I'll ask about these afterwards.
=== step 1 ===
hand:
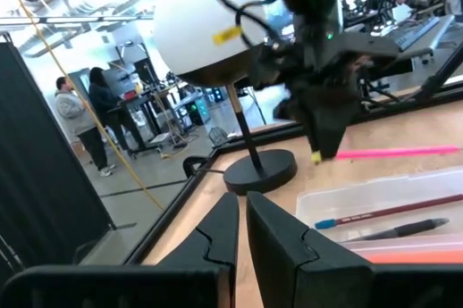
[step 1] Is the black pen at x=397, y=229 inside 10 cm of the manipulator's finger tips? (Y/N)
N
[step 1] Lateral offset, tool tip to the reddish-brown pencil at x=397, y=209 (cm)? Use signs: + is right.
22.6
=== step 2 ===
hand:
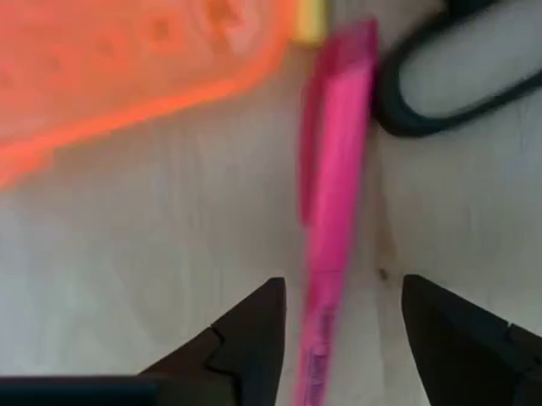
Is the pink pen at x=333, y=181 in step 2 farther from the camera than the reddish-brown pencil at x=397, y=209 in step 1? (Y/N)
N
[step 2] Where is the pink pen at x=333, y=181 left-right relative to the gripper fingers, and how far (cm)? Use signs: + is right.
-0.3
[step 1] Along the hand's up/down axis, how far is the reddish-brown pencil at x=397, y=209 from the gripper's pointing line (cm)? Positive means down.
14.1
